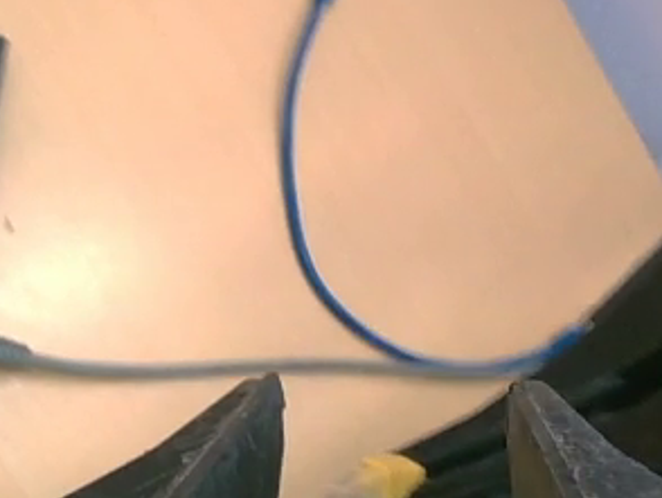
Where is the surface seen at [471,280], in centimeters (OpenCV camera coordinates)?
(9.6, 2.2, 59.2)

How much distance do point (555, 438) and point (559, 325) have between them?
540 millimetres

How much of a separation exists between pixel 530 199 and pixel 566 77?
144 mm

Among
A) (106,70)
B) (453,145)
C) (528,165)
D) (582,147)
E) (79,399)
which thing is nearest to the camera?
(79,399)

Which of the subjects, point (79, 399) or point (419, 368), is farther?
point (419, 368)

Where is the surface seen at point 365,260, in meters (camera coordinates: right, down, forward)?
(0.022, 0.007, 0.545)

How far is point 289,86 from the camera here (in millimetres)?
555

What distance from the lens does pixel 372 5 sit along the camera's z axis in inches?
24.65

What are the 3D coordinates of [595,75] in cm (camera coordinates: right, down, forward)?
(23.4, -15.3, 76.7)

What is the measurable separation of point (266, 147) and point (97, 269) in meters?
0.133

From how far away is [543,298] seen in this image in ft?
2.064

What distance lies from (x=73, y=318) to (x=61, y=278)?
0.067 feet

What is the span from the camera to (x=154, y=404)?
439 millimetres

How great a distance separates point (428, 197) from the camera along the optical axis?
595mm

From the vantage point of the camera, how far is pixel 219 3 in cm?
54.8

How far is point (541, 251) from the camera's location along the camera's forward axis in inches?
25.39

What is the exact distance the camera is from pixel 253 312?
1.602ft

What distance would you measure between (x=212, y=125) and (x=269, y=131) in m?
0.037

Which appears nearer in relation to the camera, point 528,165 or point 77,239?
point 77,239

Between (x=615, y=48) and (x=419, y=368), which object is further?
(x=615, y=48)

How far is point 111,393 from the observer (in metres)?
0.430

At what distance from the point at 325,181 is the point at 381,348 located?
0.354 feet

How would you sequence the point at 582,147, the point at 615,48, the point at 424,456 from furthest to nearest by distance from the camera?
the point at 615,48, the point at 582,147, the point at 424,456
